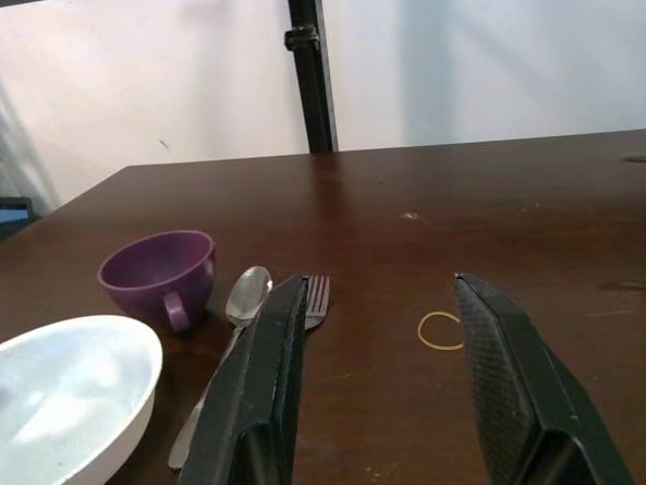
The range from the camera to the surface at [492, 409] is 3 inches.
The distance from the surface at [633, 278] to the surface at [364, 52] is 23 inches.
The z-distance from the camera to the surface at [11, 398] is 12 inches.
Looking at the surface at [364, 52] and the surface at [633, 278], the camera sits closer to the surface at [633, 278].
